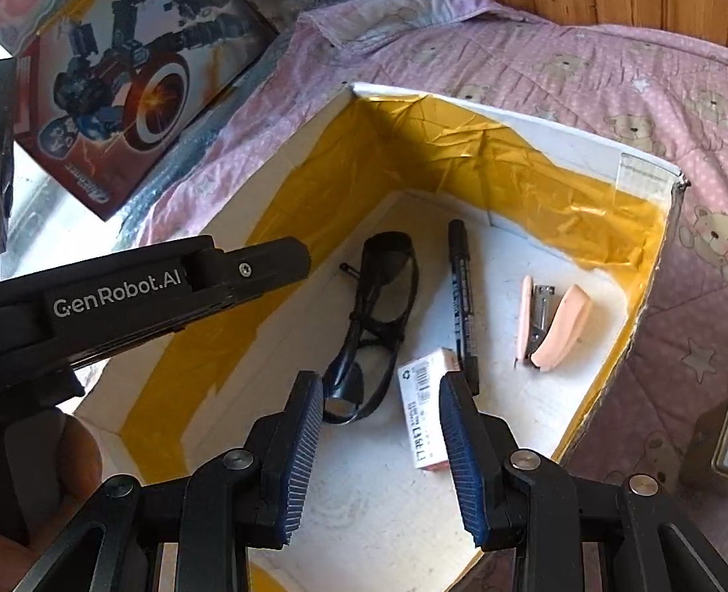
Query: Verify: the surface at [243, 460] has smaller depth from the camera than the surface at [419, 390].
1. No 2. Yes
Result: 2.
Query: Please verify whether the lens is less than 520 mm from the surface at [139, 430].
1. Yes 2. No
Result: 1.
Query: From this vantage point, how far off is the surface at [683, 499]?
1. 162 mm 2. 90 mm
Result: 1.
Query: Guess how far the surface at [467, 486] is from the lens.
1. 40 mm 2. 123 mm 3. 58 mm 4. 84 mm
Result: 4.
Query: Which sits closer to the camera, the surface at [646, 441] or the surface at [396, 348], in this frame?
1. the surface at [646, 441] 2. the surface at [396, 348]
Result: 1.
